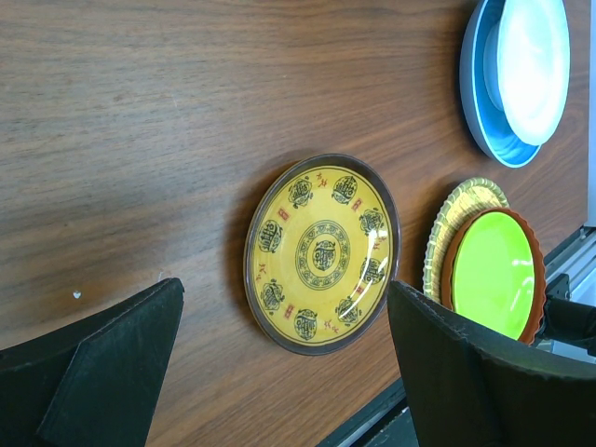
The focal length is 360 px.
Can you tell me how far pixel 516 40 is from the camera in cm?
40.7

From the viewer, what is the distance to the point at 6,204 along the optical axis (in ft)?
0.553

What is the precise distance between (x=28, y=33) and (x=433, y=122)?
12.62 inches

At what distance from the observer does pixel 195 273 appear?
0.743ft

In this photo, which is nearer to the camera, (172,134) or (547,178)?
(172,134)

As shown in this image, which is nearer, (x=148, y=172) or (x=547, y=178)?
(x=148, y=172)

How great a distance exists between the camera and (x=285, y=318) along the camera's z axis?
10.38 inches

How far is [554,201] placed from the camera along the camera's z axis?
1.861ft

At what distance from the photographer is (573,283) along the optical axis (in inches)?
25.16

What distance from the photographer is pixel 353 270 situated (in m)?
0.302

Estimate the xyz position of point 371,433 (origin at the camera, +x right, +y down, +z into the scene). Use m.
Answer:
(0.064, 0.199, 0.346)

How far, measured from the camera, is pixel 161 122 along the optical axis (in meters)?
0.206

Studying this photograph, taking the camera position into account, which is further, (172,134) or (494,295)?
(494,295)

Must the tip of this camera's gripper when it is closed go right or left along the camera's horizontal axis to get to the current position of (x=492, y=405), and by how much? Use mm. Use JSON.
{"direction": "right", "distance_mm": 44}

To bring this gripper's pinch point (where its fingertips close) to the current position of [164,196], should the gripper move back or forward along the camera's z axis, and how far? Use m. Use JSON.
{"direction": "forward", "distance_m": 0.063}

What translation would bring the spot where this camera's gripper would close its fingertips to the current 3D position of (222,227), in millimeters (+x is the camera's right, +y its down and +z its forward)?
(-45, -24, 86)

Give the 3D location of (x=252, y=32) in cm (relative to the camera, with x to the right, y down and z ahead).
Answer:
(-3.3, -12.6, 23.4)

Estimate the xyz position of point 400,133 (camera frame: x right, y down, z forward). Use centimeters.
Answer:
(8.8, -8.5, 33.1)

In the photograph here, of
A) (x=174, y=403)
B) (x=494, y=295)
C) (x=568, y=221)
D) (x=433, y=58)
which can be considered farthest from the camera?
(x=568, y=221)

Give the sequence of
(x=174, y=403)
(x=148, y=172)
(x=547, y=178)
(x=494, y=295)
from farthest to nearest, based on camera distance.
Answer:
(x=547, y=178) → (x=494, y=295) → (x=174, y=403) → (x=148, y=172)

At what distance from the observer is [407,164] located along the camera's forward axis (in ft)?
1.117

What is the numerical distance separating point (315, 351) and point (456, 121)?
0.279m

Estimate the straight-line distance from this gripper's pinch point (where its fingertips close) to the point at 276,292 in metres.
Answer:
0.114

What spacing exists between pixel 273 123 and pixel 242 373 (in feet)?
0.577

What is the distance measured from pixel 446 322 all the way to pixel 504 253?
36.8 cm

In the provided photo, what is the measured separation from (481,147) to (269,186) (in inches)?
10.16

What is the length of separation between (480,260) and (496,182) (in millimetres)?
114
